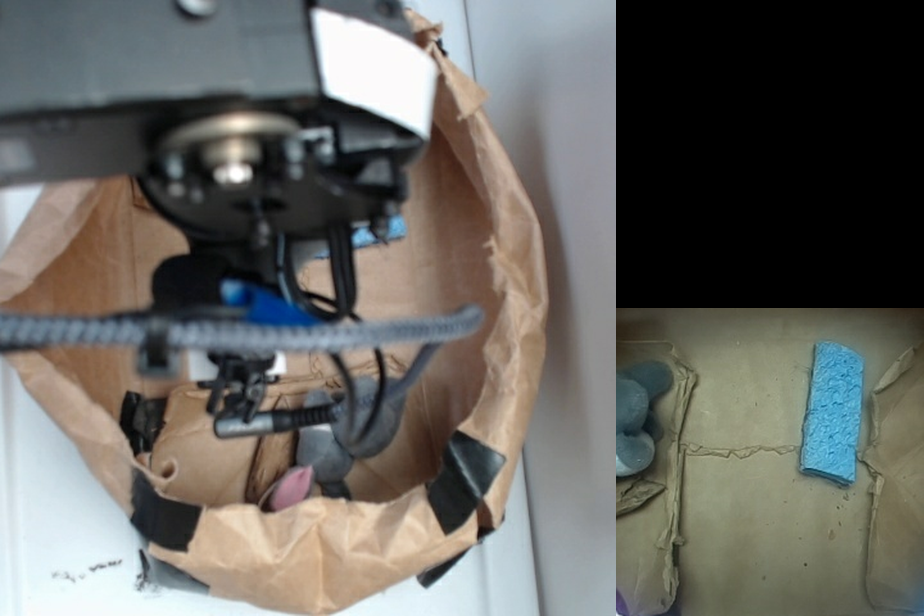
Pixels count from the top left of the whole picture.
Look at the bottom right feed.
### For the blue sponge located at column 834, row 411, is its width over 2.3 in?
no

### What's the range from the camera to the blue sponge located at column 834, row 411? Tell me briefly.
Depth: 7 in.

